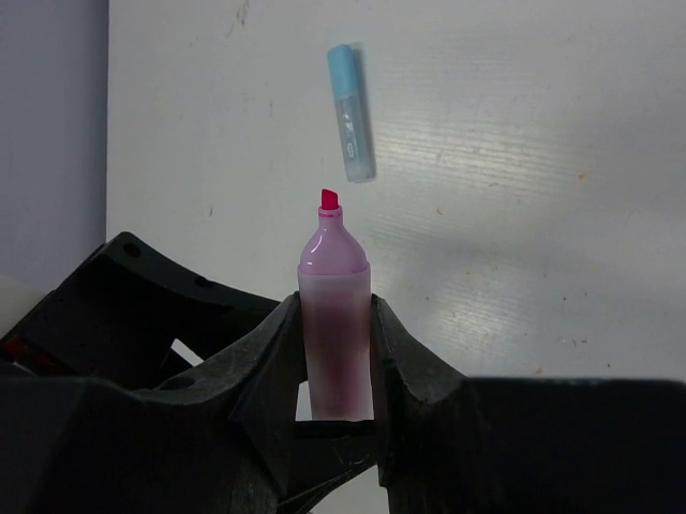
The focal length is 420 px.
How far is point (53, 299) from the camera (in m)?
0.151
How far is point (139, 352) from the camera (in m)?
0.169
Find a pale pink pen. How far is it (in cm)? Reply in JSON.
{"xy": [334, 275], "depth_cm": 13.2}
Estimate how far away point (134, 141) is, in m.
0.555
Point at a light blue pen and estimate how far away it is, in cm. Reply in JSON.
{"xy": [358, 160], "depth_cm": 37.3}
